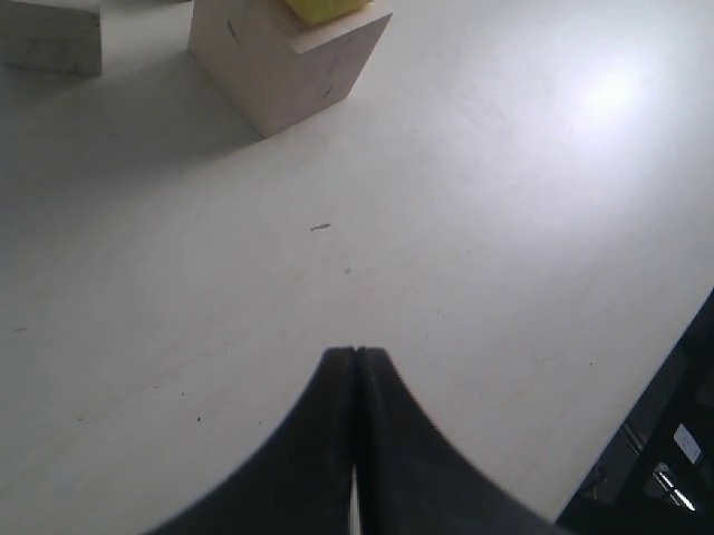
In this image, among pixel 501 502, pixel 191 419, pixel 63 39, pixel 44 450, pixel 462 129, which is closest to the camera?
pixel 501 502

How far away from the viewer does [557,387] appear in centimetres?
35.5

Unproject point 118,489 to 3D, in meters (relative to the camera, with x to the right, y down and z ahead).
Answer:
(-0.105, 0.110, 0.246)

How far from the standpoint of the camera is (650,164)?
0.49 m

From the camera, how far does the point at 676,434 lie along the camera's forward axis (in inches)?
18.07

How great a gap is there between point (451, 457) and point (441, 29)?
441 millimetres

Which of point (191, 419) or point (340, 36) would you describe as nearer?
point (191, 419)

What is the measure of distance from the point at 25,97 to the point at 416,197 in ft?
0.79

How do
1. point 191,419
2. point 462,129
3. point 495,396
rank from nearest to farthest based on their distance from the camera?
point 191,419, point 495,396, point 462,129

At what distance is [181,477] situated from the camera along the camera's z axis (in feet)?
0.84

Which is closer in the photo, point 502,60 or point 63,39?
point 63,39

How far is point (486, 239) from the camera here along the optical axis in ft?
1.26

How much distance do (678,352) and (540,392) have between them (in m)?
0.21

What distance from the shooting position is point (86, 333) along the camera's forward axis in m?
0.27

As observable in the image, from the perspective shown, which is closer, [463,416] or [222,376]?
[222,376]

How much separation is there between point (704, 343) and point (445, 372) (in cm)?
31.0

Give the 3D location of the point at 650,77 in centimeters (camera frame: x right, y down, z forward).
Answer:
(29.3, -16.4, 55.0)

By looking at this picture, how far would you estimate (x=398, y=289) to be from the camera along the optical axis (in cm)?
34.2

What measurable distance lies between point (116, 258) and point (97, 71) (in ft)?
0.39

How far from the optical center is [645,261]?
1.428ft

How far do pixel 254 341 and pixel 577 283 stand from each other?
0.24 m

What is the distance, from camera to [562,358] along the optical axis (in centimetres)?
36.7

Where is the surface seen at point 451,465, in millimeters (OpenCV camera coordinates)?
(13, 30, 74)
